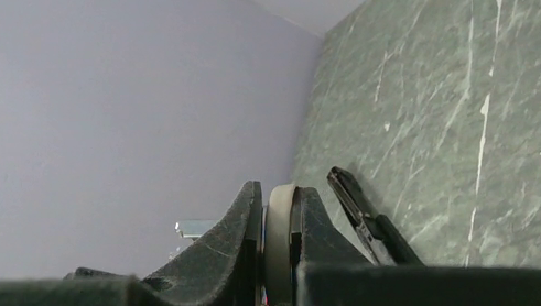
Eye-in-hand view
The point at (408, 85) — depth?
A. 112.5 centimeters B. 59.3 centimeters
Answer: B
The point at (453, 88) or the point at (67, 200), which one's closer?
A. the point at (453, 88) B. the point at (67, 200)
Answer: A
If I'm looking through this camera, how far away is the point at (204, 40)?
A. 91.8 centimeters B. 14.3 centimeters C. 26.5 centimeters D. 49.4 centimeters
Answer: A
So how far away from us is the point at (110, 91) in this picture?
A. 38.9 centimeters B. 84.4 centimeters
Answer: B
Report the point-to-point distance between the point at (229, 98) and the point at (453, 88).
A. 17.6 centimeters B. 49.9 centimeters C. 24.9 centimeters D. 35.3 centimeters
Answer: B
